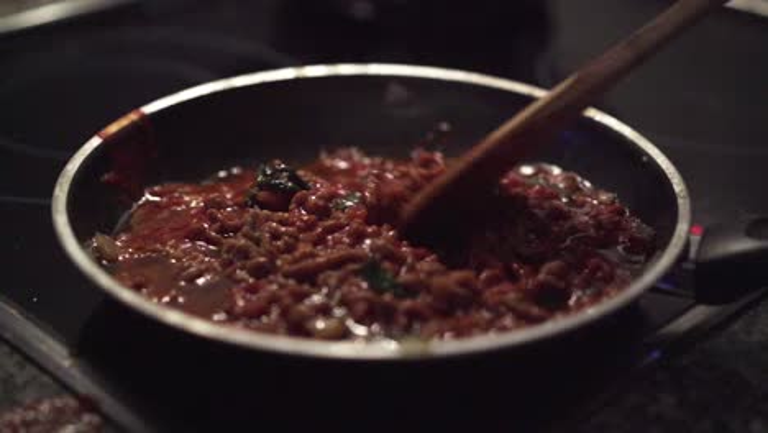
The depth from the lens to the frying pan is 61.3 cm.
